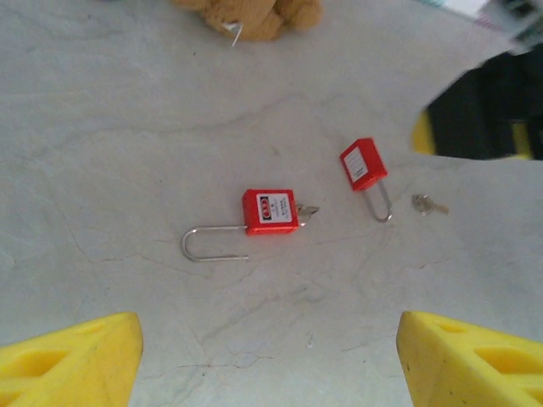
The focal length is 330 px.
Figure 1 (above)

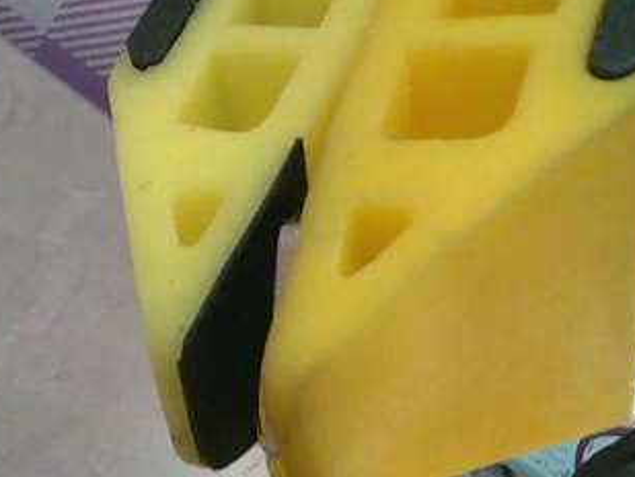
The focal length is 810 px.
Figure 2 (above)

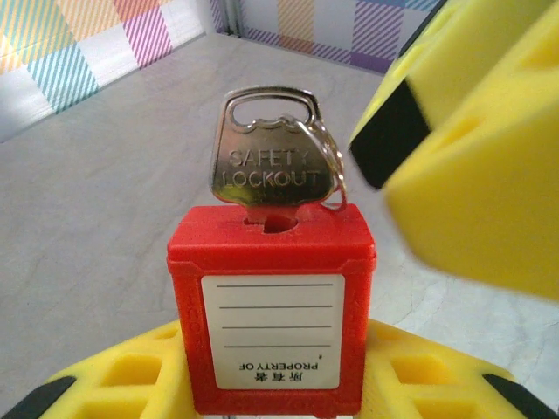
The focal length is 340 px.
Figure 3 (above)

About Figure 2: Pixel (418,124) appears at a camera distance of 0.070 m.
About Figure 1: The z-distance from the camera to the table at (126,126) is 0.303 m.
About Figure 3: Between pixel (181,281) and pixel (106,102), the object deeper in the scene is pixel (106,102).
